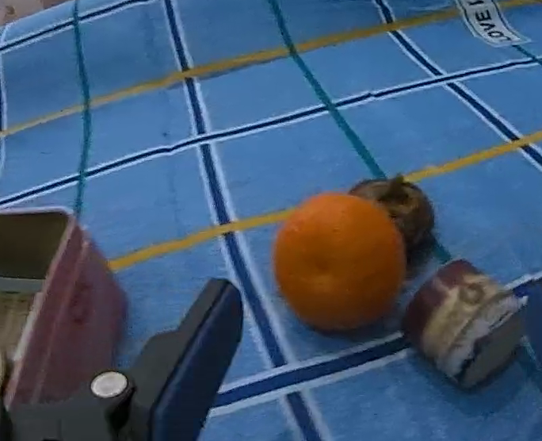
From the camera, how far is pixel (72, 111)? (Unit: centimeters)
32.6

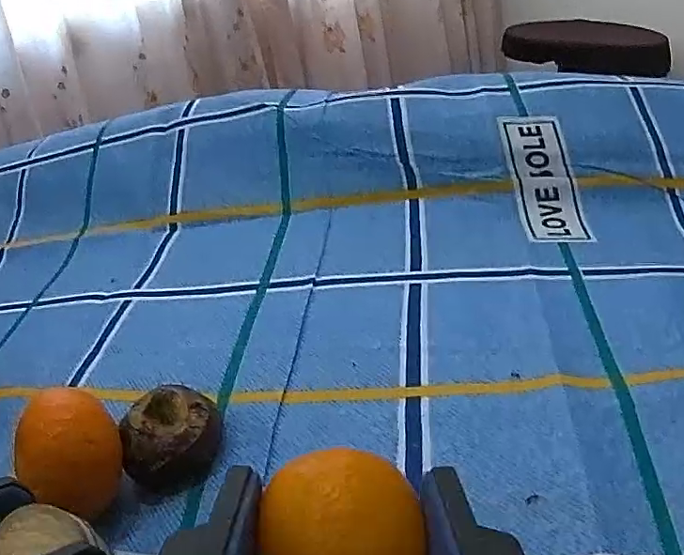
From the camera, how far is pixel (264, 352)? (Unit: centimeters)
24.3

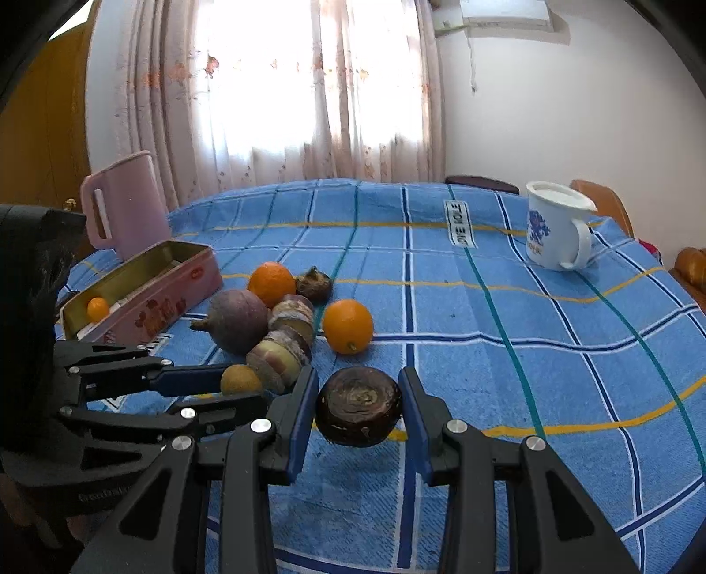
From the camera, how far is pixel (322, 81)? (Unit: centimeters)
106.8

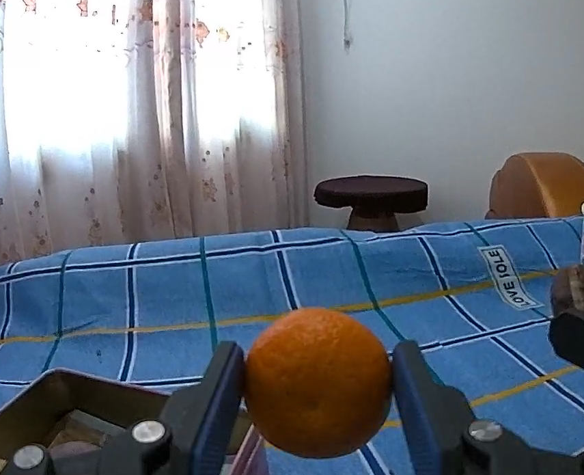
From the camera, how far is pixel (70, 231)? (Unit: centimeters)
112.6

